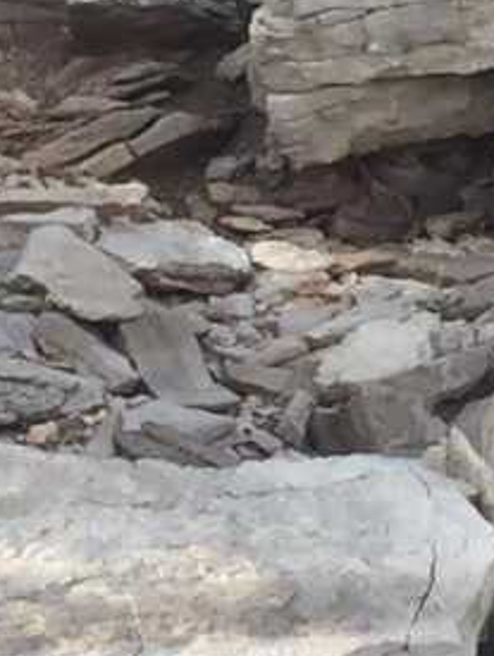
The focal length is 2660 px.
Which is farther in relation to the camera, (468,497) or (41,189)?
(41,189)

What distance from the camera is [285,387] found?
53.2ft

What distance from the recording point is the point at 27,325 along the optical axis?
1646cm

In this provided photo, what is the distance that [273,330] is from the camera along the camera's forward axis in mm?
17069

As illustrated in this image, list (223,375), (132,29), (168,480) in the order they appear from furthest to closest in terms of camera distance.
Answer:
(132,29) > (223,375) > (168,480)

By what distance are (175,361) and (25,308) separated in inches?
40.8

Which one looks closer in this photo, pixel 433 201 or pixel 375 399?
pixel 375 399

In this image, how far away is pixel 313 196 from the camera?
1864 centimetres

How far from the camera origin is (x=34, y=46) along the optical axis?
20059mm

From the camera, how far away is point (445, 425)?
15435 millimetres

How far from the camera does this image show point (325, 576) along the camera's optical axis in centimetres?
1261

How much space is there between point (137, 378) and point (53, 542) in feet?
11.9

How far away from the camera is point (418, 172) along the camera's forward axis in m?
18.9

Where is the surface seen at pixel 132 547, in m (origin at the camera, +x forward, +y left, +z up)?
(12.60, 0.54, -1.04)

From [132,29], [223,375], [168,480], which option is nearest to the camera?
[168,480]

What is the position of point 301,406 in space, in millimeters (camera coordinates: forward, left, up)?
(15931, -328, -471)

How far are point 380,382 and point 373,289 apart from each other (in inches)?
74.0

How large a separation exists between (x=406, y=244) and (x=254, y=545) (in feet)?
19.7

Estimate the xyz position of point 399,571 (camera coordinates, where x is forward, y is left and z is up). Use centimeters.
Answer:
(1275, -73, -116)

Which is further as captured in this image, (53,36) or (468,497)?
(53,36)

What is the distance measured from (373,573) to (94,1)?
7.45 metres

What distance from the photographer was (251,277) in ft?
57.8

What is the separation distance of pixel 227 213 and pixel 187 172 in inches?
27.9
